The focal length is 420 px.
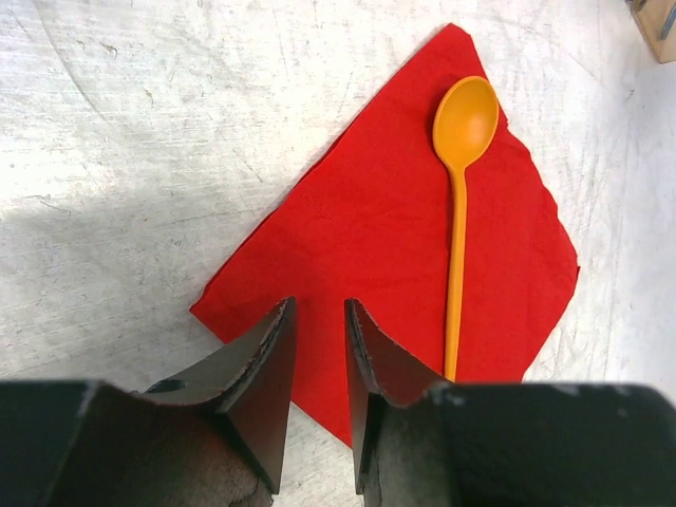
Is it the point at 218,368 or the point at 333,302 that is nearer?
the point at 218,368

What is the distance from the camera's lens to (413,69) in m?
0.20

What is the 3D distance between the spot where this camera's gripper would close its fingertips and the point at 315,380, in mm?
47

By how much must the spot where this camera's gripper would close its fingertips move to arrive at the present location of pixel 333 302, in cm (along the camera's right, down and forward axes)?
(0.4, 0.2, 3.3)

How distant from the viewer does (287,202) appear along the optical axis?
16.7 centimetres

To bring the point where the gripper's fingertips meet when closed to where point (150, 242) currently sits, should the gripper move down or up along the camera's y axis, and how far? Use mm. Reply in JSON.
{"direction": "up", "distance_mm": 22}

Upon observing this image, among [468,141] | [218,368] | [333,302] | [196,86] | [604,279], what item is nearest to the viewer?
[218,368]

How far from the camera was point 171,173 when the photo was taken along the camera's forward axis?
144 millimetres

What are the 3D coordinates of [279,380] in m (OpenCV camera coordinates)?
(-0.014, 0.030, 0.102)

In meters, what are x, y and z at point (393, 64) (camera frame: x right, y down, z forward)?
(0.028, -0.093, 0.199)

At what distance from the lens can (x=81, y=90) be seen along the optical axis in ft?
0.42

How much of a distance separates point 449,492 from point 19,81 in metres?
0.15

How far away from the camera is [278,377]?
100 mm

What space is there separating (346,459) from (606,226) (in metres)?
0.29

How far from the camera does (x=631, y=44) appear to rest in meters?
0.35

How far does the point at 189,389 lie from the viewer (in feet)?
0.23

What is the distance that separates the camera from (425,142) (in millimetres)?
209

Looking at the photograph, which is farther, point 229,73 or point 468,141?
point 468,141

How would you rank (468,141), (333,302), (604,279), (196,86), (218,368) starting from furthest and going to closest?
1. (604,279)
2. (468,141)
3. (333,302)
4. (196,86)
5. (218,368)

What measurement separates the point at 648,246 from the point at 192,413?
18.30 inches

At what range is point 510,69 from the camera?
253 mm

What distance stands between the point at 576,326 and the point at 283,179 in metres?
0.27

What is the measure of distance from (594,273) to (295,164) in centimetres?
27.6

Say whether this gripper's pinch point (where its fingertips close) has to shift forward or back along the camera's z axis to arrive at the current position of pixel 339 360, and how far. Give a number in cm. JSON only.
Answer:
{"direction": "forward", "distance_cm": 3.7}

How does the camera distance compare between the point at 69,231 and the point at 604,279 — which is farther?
the point at 604,279

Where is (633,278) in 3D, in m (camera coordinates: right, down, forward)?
(0.269, 0.018, 0.371)

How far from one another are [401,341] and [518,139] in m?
0.14
